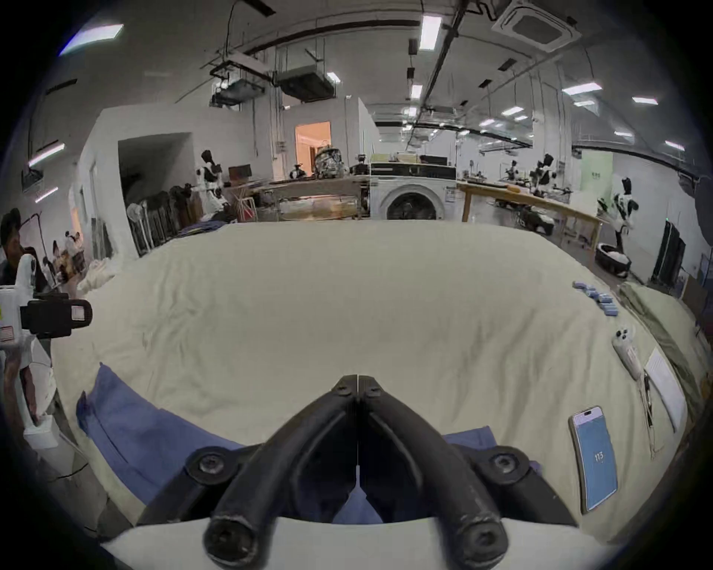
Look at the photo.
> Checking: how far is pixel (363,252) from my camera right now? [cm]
60.5
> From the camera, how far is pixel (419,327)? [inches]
12.9
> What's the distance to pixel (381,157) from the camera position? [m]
6.611
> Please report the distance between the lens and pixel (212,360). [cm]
26.5
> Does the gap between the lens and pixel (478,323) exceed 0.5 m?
No.
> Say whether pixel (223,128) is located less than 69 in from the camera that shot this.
No.
